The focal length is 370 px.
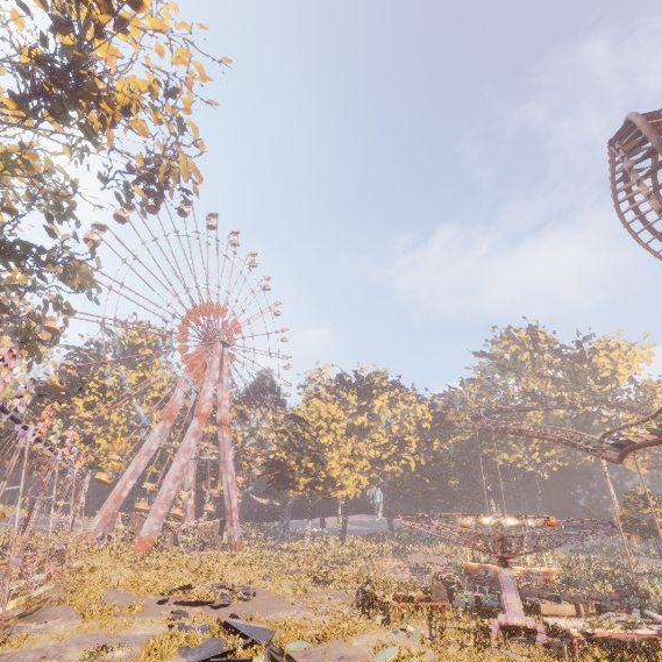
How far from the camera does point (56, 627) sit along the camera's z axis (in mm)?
13526

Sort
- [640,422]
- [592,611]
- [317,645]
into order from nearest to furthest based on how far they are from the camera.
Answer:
[317,645] → [592,611] → [640,422]

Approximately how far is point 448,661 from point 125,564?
96.6ft

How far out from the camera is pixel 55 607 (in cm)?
1587

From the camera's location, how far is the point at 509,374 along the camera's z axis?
74.4 m

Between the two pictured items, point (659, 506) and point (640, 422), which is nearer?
point (640, 422)

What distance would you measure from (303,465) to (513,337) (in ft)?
174

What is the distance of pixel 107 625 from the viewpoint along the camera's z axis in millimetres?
13429

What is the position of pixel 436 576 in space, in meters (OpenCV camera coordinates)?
(9.07, 21.09, 31.92)

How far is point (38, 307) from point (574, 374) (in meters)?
72.6

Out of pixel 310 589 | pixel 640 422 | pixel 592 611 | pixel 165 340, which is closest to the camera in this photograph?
pixel 592 611

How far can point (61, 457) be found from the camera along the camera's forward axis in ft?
61.4

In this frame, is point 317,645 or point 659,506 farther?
point 659,506

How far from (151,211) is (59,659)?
49.2 m

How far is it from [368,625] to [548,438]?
29.0 m

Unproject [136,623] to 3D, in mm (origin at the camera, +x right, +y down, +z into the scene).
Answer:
(-7003, 10524, 13369)

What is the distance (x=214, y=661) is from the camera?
9943 millimetres

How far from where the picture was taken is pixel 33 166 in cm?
1882

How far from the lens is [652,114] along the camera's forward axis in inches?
680

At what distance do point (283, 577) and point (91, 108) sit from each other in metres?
30.6

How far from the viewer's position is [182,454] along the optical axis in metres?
42.8

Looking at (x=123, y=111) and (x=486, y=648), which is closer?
(x=486, y=648)

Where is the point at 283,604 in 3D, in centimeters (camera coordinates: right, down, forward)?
(-230, 1314, 1784)
